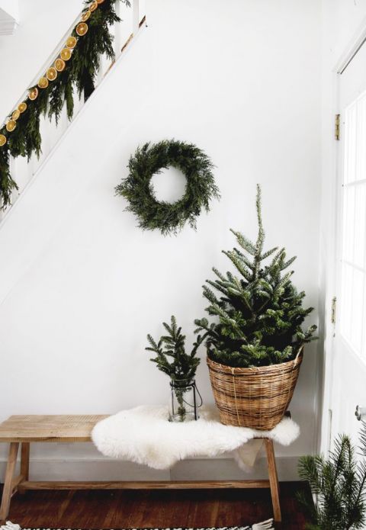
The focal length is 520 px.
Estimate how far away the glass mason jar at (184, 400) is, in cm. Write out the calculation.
Edges: (192, 379), (192, 420)
True span ≈ 20.5 cm
Span in pixels = 420 - 379 = 41 px
Distance from the camera = focal length · true span / span in pixels = 520 · 20.5 / 41 = 260.0 cm
